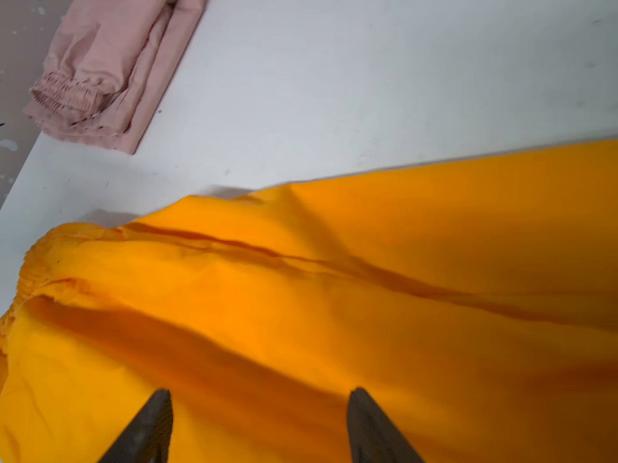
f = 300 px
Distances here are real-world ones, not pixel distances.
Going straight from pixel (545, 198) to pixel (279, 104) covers 8 inches.
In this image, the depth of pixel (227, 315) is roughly 8 inches.
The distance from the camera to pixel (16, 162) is 20 inches.
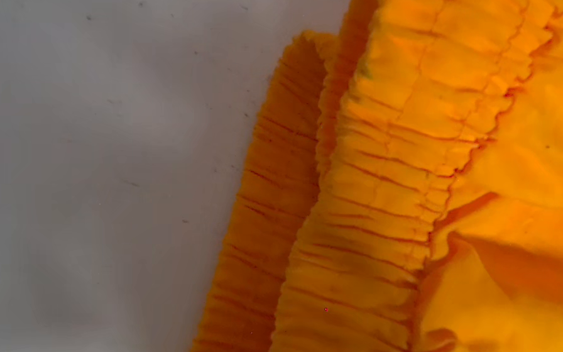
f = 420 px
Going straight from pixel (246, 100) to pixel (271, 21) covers 1 inch.
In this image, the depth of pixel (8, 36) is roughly 5 inches.
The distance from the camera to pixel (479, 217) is 5 inches.
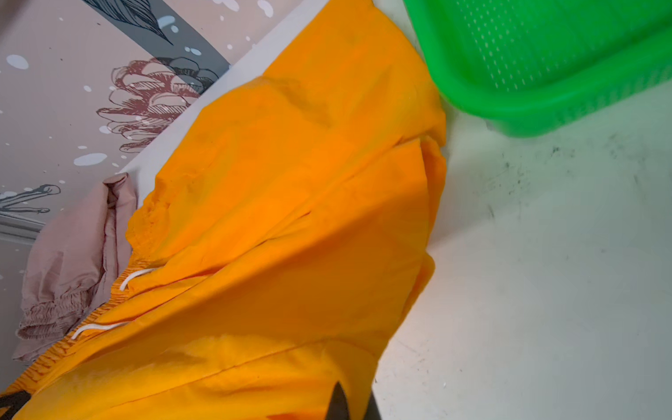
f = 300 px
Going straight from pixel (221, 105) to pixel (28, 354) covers 23 inches.
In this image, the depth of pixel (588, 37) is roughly 10 inches.
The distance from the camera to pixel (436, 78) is 8 inches.
